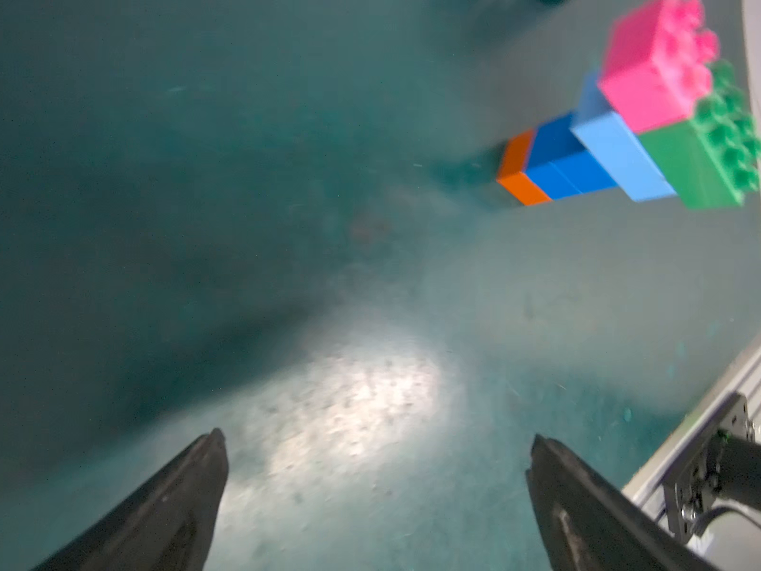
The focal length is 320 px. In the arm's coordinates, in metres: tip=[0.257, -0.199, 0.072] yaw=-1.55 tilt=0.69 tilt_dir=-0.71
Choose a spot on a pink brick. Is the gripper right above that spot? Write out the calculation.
Pink brick: pixel (655, 76)
Spot straight below the gripper: (317, 397)
Error right in the image ≈ 0.089 m
Error up in the image ≈ 0.115 m
Image right, in the arm's axes = (cos(yaw), sin(yaw)) = (cos(-1.55), sin(-1.55)) = (0.021, -1.000)
Image up, in the arm's axes = (-sin(yaw), cos(yaw)) = (1.000, 0.021)
Move = error right * image right + error up * image up = 0.089 * (0.021, -1.000) + 0.115 * (1.000, 0.021) = (0.117, -0.087) m
New position = tip + move = (0.257, -0.199) + (0.117, -0.087) = (0.374, -0.286) m
Distance to move = sqrt(0.117^2 + (-0.087)^2) = 0.146 m
Lined up (within 0.02 m)? 0.146 >= 0.02, so no
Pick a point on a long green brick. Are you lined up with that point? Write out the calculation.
Long green brick: pixel (705, 151)
Spot straight below the gripper: (317, 397)
Error right in the image ≈ 0.119 m
Error up in the image ≈ 0.095 m
Image right, in the arm's axes = (cos(yaw), sin(yaw)) = (cos(-1.55), sin(-1.55)) = (0.021, -1.000)
Image up, in the arm's axes = (-sin(yaw), cos(yaw)) = (1.000, 0.021)
Move = error right * image right + error up * image up = 0.119 * (0.021, -1.000) + 0.095 * (1.000, 0.021) = (0.097, -0.117) m
New position = tip + move = (0.257, -0.199) + (0.097, -0.117) = (0.354, -0.316) m
Distance to move = sqrt(0.097^2 + (-0.117)^2) = 0.152 m
Lined up (within 0.02 m)? 0.152 >= 0.02, so no
